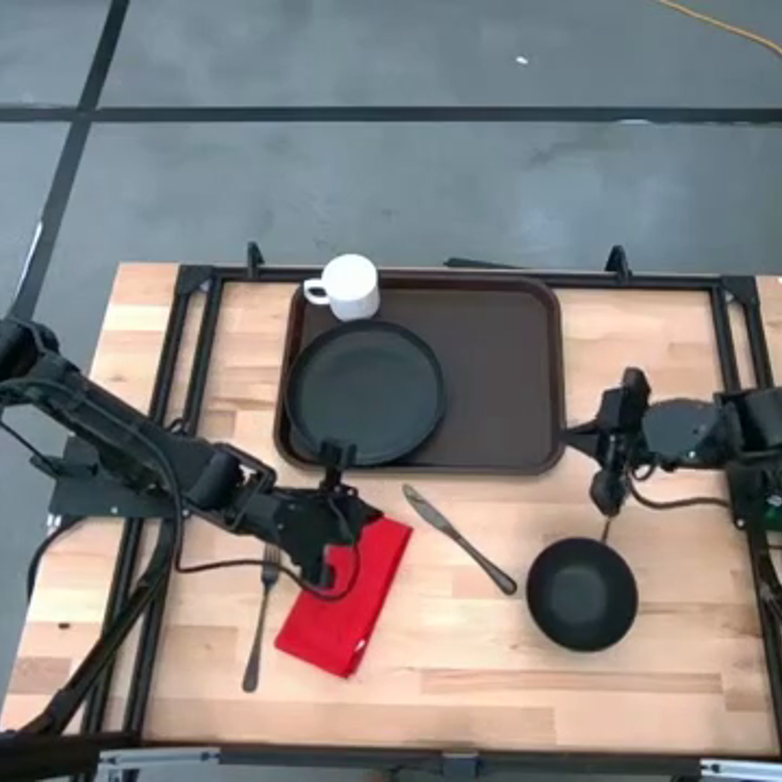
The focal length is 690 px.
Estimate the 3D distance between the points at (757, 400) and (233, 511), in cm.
56.2
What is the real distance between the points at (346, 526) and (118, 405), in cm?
27.1
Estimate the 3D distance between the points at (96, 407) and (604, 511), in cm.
55.5
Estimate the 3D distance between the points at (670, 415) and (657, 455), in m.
0.094
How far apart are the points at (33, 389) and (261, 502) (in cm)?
24.3
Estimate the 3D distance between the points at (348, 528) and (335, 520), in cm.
2.0
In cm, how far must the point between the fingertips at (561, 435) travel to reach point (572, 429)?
2.1
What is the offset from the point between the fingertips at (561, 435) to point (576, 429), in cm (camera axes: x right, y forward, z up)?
1.6, -1.9, 0.9
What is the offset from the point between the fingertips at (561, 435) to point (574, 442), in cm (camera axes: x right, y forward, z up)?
1.2, -2.7, -0.6
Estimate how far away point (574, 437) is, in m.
0.858
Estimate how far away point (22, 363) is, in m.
0.719
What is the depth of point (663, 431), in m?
0.701
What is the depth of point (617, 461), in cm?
81.2
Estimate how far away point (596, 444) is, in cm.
81.2
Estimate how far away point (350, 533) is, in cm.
78.0
